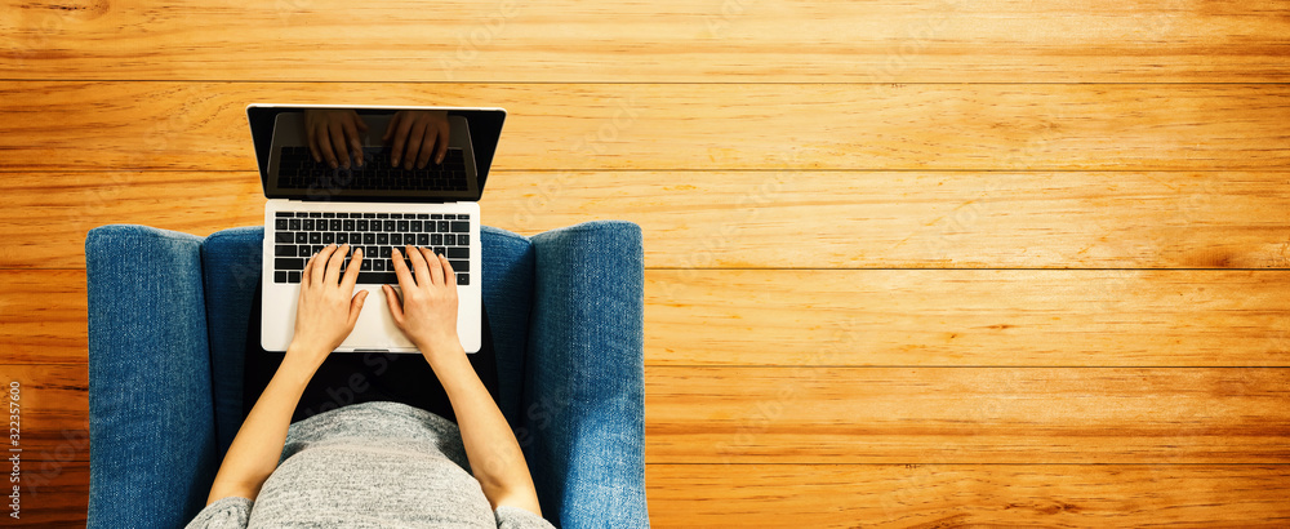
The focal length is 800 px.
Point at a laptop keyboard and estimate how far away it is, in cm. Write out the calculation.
Pixel: (370, 240)
Endpoints: (275, 240), (468, 240)
Apparent size = 468 - 275 = 193 px
Actual size ≈ 26.1 cm
Distance from the camera = focal length · actual size / apparent size = 800 · 26.1 / 193 = 108.2 cm
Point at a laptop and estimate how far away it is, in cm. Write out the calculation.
Pixel: (370, 213)
Endpoints: (265, 229), (481, 192)
Apparent size = √((481 - 265)² + (229 - 192)²) = 219 px
Actual size ≈ 29.6 cm
Distance from the camera = focal length · actual size / apparent size = 800 · 29.6 / 219 = 108.1 cm
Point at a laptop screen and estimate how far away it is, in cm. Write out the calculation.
Pixel: (373, 151)
Endpoints: (257, 151), (494, 151)
Apparent size = 494 - 257 = 237 px
Actual size ≈ 31.7 cm
Distance from the camera = focal length · actual size / apparent size = 800 · 31.7 / 237 = 107.0 cm
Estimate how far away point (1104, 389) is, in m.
1.468
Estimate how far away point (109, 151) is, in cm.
139.2
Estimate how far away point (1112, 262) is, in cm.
146.9
